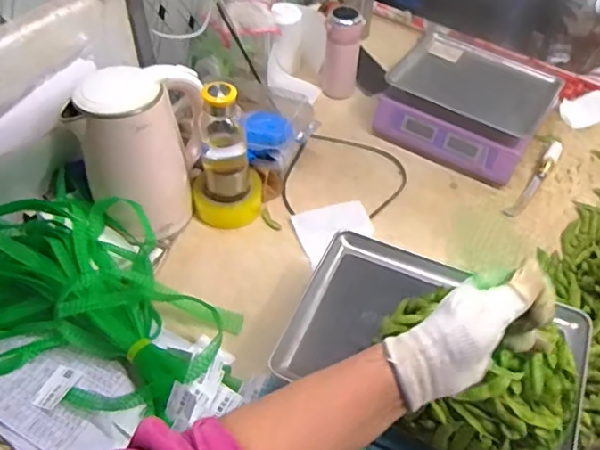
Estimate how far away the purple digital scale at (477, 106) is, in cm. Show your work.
Opposite edges: (387, 73), (533, 135)
Real size ~ 29.6 cm
Apparent size = sqrt((533 - 387)**2 + (135 - 73)**2) = 159 px
Focal length ~ 560 px
Depth = focal length * real size / apparent size = 560 * 29.6 / 159 = 104.3 cm
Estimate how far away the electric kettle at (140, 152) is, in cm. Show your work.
Opposite edges: (159, 65), (159, 241)
Real size ~ 25.9 cm
Apparent size = 241 - 65 = 176 px
Depth = focal length * real size / apparent size = 560 * 25.9 / 176 = 82.4 cm
